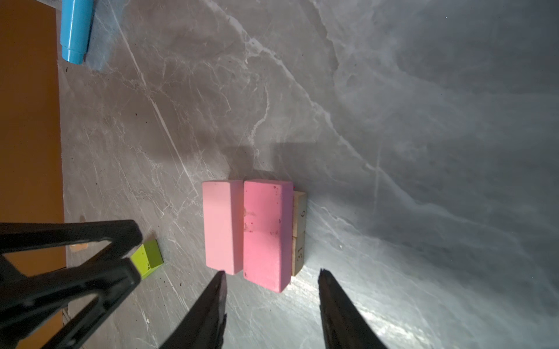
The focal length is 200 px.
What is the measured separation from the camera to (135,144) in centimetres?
26.0

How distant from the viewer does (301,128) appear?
13.4cm

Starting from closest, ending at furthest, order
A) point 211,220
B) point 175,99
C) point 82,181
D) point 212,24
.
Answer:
1. point 211,220
2. point 212,24
3. point 175,99
4. point 82,181

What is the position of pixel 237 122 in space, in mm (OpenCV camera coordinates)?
(-30, -37, 164)

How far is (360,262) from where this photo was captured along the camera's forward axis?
0.386ft

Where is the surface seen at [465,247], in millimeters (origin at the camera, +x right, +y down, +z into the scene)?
(91, 35, 92)

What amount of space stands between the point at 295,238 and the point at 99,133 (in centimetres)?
37.8

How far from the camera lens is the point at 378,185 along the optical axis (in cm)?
11.0

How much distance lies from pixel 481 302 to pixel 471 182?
5.2 cm

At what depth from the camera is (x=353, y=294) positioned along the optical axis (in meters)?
0.120

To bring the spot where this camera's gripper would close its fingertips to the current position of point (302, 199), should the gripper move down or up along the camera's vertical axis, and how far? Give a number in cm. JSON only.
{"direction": "up", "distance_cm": 3.2}

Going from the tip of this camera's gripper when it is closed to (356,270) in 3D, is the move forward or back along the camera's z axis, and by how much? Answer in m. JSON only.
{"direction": "forward", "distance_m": 0.024}

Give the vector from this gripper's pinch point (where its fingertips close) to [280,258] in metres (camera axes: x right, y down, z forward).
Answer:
(0.006, -0.002, 0.020)

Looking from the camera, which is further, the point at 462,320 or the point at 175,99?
the point at 175,99

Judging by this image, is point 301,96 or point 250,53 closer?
point 301,96

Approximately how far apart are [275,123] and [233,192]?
0.056 m

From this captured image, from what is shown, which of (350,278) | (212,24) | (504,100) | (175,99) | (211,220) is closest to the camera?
(504,100)

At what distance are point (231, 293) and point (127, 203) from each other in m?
0.209

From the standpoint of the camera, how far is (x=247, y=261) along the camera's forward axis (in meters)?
0.127

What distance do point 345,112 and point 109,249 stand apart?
0.160 metres

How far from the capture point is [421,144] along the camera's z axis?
9.9 centimetres

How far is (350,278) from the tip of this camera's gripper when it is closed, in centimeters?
5.7

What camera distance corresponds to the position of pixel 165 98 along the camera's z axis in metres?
0.218

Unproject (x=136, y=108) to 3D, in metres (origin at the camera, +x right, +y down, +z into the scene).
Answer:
(-0.177, -0.074, 0.254)

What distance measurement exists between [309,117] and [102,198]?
1.252 ft

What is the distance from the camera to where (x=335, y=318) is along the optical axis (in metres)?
0.072

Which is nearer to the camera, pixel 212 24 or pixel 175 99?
pixel 212 24
